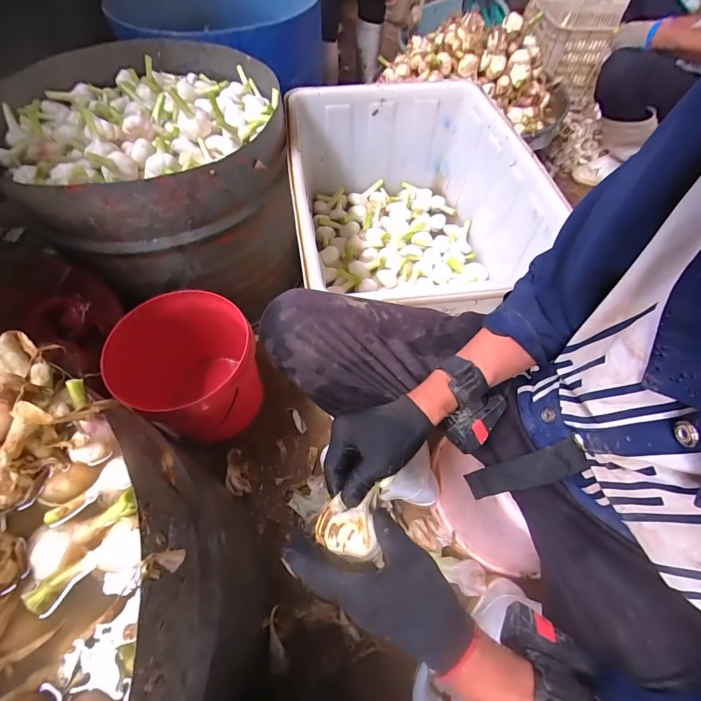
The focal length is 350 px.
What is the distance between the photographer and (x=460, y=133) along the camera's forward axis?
937 millimetres

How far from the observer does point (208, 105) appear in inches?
30.54

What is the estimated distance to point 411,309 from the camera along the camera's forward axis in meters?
0.473

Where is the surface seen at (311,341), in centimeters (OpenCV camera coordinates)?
(-4.7, -1.1, 41.7)

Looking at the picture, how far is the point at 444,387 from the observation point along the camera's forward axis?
340 mm

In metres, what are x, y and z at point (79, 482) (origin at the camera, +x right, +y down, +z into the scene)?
(-0.249, 0.121, 0.319)

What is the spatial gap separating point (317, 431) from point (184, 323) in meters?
0.370

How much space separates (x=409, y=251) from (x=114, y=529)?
0.877 m

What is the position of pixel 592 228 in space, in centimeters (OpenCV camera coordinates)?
(18.6, -9.4, 26.8)

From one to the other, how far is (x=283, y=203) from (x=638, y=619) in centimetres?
84.6

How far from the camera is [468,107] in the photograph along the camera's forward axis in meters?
0.851

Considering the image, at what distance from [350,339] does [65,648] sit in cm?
35.6

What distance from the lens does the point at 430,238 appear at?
3.269 ft

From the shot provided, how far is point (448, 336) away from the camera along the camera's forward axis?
1.477ft

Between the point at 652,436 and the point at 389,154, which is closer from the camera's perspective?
the point at 652,436

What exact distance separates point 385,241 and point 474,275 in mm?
259

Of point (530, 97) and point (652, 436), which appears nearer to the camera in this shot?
point (652, 436)

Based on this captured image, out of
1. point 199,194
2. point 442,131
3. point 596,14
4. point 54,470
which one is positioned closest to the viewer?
point 54,470

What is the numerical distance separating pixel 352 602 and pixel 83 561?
21.9 cm

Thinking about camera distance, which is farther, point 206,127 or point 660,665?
point 206,127

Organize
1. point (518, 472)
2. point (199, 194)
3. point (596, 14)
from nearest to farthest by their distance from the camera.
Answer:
point (518, 472), point (199, 194), point (596, 14)

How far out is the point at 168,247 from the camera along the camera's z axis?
653 millimetres

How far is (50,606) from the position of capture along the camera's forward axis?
265mm
